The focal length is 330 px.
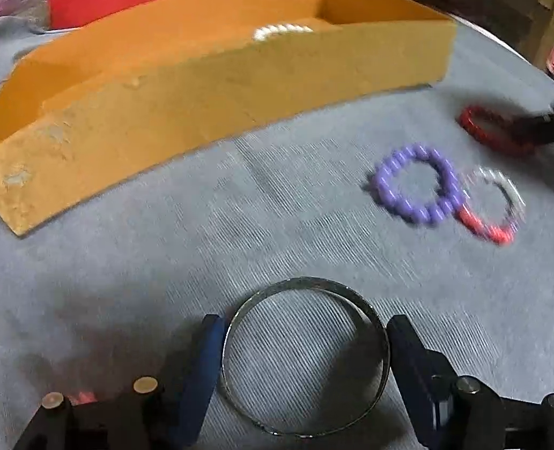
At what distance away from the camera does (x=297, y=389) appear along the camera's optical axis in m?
0.115

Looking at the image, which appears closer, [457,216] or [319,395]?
[319,395]

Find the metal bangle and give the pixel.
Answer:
[303, 429]

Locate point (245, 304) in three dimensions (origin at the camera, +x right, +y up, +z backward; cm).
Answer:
(-1.4, -3.3, -13.5)

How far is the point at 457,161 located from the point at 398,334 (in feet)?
0.466

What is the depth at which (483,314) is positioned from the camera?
0.420 feet

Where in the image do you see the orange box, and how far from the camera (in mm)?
(207, 82), 165 mm

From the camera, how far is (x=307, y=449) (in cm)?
10.2

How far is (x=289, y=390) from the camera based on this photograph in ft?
0.379

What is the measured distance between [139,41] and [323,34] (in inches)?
8.65

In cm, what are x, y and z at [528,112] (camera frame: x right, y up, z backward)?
(24.6, 11.6, -24.2)

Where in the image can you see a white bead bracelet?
[283,29]

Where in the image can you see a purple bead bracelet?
[416, 185]

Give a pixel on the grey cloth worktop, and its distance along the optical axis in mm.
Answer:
(88, 297), 142 mm

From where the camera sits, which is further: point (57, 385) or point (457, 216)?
point (457, 216)

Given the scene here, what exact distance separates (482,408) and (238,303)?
0.103 metres

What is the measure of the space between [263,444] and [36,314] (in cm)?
13.3

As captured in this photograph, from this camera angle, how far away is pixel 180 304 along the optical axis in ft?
0.455

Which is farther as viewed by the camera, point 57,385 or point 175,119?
point 175,119

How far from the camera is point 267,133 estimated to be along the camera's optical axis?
20.5 centimetres

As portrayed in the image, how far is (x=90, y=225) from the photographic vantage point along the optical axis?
169 mm

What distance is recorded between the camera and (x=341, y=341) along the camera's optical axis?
12.6 centimetres
